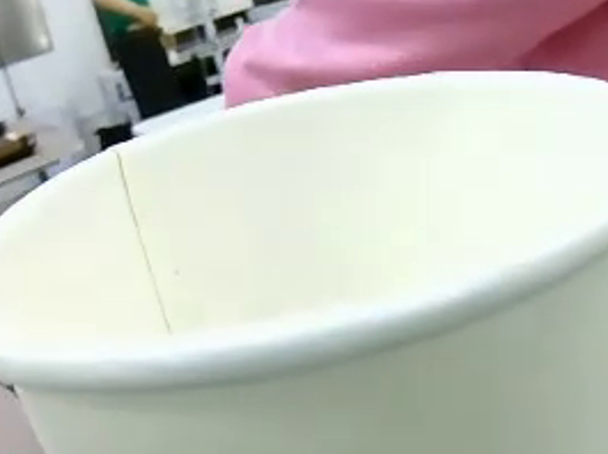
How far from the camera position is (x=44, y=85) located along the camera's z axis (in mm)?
6217

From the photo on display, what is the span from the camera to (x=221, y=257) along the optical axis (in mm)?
138

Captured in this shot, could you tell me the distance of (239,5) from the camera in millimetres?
5219

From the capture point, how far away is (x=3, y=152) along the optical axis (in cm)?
209.6

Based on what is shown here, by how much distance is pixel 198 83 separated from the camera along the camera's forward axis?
516.9 cm

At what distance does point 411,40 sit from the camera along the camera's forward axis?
0.366m

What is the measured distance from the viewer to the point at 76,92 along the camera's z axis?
633.2cm

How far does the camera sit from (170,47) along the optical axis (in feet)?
16.779

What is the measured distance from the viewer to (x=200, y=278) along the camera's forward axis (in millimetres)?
137
